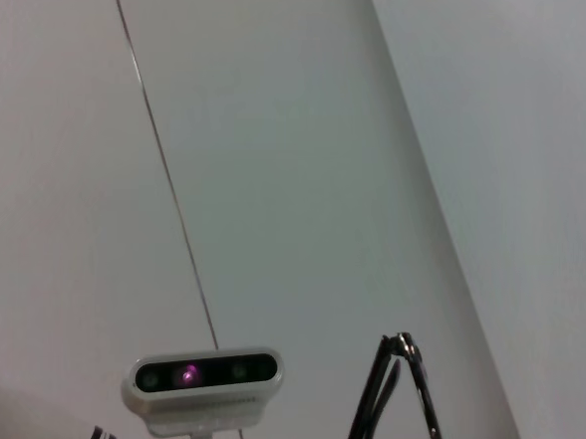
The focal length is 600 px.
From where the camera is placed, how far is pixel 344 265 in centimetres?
74.5

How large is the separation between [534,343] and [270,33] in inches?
19.38

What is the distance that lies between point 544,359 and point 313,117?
15.96 inches

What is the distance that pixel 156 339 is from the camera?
71.5cm

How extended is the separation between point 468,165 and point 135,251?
0.41m

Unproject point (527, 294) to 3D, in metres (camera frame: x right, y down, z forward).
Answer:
(0.280, 0.089, 0.718)

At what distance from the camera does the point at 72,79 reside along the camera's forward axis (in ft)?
2.40

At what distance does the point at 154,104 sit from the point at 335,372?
39.1 centimetres

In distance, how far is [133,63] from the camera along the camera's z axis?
741 millimetres

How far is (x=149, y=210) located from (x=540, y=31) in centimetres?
47.1

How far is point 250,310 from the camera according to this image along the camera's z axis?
0.72 m

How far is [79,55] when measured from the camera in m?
0.73

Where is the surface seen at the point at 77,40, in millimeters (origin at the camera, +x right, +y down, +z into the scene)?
(-256, -213, 732)

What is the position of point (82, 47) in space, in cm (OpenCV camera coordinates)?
(-25.0, -20.4, 73.0)

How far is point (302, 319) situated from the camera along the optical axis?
73.0cm

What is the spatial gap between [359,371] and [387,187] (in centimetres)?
23.2

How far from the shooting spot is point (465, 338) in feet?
2.52

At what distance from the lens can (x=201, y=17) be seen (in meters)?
0.72
